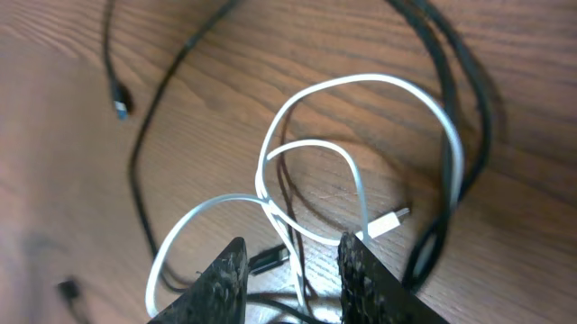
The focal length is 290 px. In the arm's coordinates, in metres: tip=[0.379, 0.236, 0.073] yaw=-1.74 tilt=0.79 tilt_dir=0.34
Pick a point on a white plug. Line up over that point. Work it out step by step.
White plug: pixel (388, 221)
Spot straight below the gripper: (349, 253)
Error right in the picture ≈ 0.022 m
Error up in the picture ≈ 0.018 m
Picture right, in the arm's axes = (cos(yaw), sin(yaw)) = (cos(-1.74), sin(-1.74)) = (-0.168, -0.986)
Picture up, in the arm's axes = (-sin(yaw), cos(yaw)) = (0.986, -0.168)
Move = error right * picture right + error up * picture up = 0.022 * (-0.168, -0.986) + 0.018 * (0.986, -0.168) = (0.014, -0.025) m
Goal = tip + move = (0.379, 0.236) + (0.014, -0.025) = (0.393, 0.211) m
Length of the move = sqrt(0.014^2 + (-0.025)^2) = 0.029 m
Lined up to begin with (within 0.02 m)? 0.029 >= 0.02, so no
